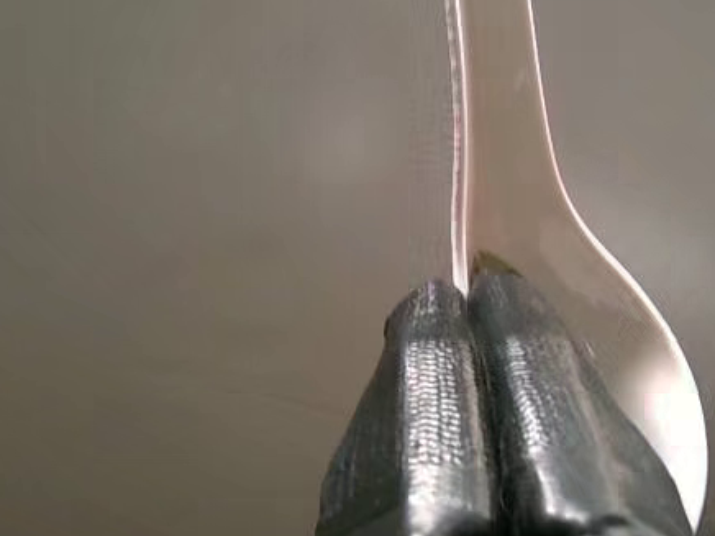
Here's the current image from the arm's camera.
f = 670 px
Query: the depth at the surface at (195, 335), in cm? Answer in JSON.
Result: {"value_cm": 31}
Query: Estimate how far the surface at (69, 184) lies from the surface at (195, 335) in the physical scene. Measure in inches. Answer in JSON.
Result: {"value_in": 3}
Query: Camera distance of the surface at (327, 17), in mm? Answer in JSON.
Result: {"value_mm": 212}
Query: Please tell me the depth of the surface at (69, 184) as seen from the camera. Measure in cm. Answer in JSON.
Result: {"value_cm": 27}
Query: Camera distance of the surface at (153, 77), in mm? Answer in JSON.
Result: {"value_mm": 235}
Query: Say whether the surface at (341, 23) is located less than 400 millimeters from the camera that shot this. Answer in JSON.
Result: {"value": true}
